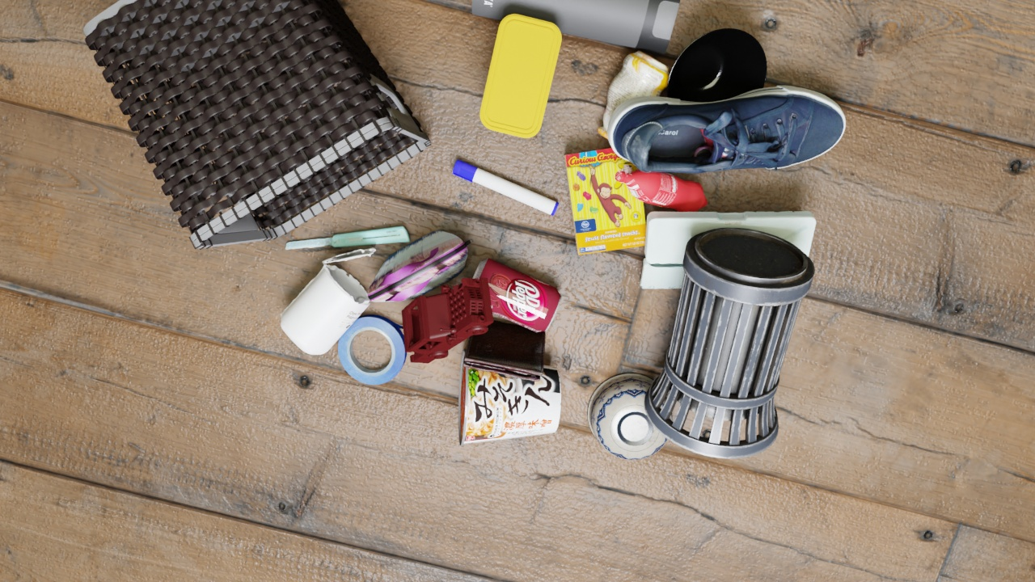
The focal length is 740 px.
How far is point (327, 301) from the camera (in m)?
0.919
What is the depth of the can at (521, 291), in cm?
95.9
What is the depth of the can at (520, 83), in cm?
89.4
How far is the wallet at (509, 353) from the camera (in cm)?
94.3
